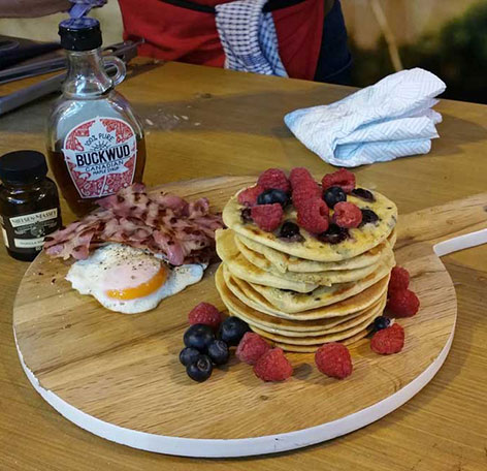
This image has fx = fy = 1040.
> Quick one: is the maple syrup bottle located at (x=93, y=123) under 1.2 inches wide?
No.
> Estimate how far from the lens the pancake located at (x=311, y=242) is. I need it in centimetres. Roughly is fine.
71 centimetres.
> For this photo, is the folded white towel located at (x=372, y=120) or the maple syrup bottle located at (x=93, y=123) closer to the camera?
The maple syrup bottle.
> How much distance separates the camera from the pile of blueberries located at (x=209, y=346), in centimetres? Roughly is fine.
72 centimetres.
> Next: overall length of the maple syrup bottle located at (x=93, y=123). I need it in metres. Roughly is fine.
0.15 metres.
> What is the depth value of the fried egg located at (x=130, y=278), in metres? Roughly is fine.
0.78 metres.
